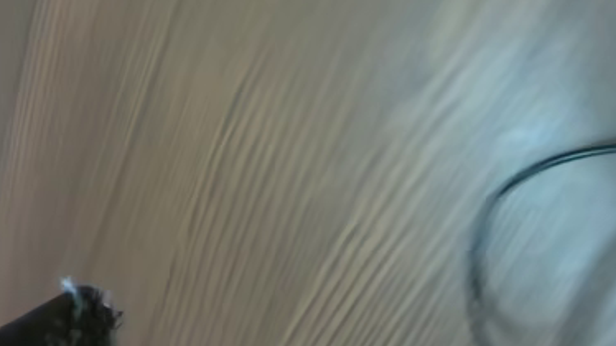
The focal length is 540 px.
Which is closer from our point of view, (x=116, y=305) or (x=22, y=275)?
(x=116, y=305)

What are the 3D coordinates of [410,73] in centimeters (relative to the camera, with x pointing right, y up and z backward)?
(6.3, 6.1, -31.8)

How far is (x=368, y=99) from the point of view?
33.9 centimetres

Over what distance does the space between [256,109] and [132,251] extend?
0.197 metres

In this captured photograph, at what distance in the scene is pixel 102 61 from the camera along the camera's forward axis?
0.484m

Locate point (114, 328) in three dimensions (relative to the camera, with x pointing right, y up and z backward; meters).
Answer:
(-0.176, -0.142, -0.534)

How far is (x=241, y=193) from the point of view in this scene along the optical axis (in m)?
0.417

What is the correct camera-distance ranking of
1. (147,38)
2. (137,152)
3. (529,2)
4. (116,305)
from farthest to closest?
(116,305)
(137,152)
(147,38)
(529,2)

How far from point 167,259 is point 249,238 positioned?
97 mm

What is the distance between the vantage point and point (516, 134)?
0.945 feet

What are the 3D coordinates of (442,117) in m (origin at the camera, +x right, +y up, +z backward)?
(0.081, 0.033, -0.312)

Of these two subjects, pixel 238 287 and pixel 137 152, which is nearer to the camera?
pixel 238 287

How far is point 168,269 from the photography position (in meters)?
0.479

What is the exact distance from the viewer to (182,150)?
0.446 meters

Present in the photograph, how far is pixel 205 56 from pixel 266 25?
64 mm

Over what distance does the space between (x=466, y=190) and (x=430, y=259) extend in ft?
0.170

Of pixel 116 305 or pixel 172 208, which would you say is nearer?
pixel 172 208

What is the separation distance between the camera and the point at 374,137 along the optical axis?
1.119ft

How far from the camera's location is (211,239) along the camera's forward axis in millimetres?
444

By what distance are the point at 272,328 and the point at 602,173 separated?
0.265m

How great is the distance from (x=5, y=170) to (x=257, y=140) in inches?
13.69

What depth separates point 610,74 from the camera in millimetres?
254

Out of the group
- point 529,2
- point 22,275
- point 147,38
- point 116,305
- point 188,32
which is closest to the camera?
point 529,2
